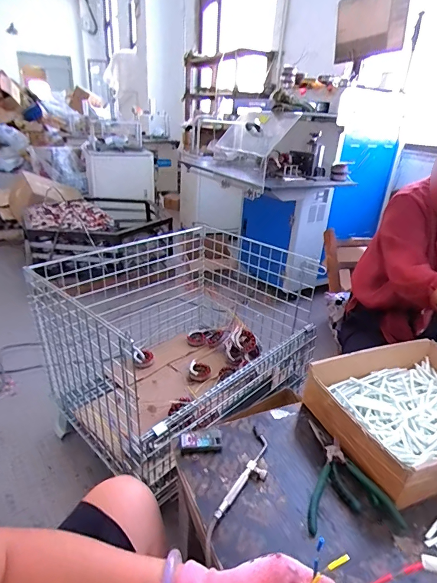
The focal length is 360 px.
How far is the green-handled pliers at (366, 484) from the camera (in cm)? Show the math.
Opposite edges: (312, 420), (312, 537)
Actual span across the line of sight ≈ 18.1 cm
Span in the image = 537 - 420 = 117 px
Distance from the camera = focal length × actual span / span in the image = 360 × 18.1 / 117 = 55.7 cm
